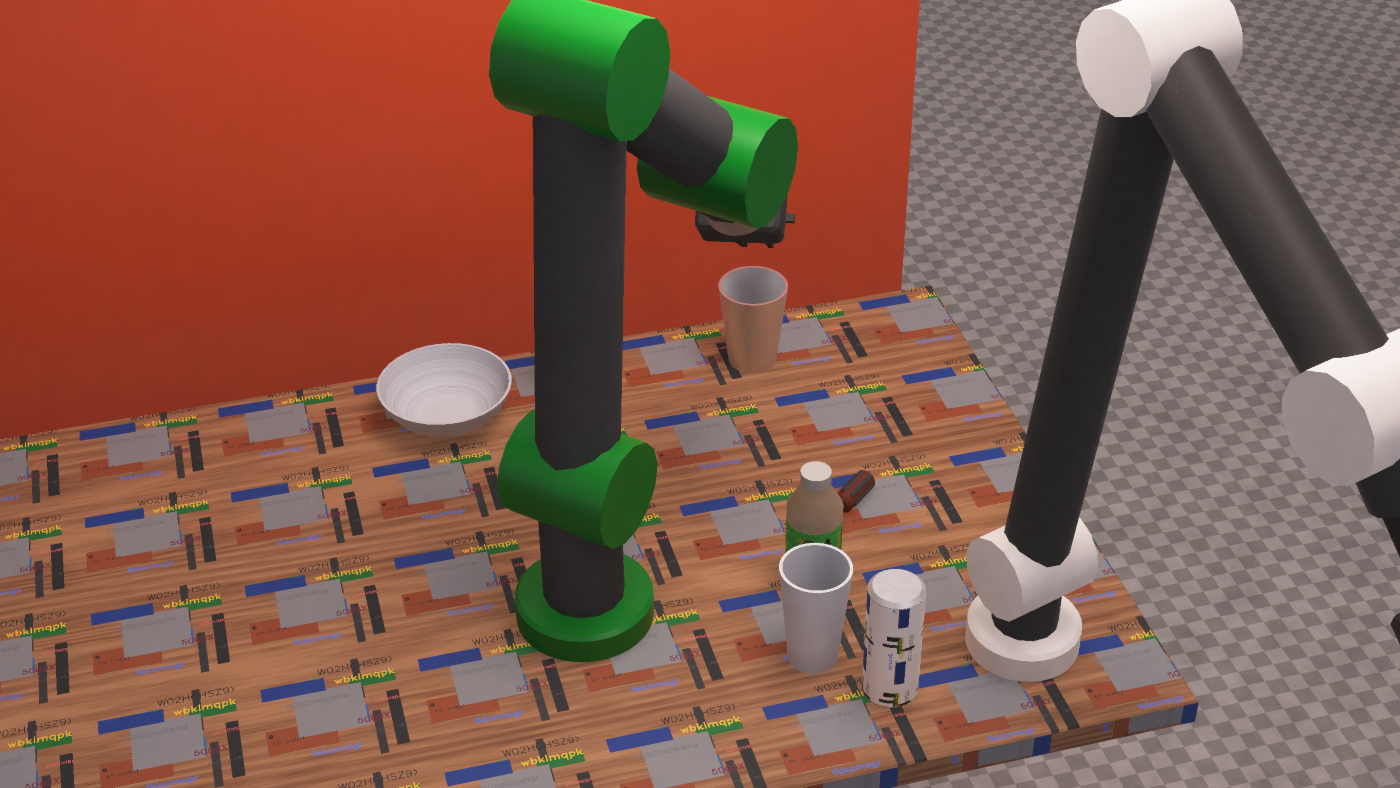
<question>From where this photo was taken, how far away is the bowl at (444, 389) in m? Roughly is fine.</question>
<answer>2.3</answer>
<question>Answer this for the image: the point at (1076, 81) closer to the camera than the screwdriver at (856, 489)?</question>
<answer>No</answer>
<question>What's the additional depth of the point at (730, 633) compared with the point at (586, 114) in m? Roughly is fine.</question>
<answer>0.4</answer>
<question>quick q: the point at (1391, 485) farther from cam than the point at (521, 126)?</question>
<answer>No</answer>
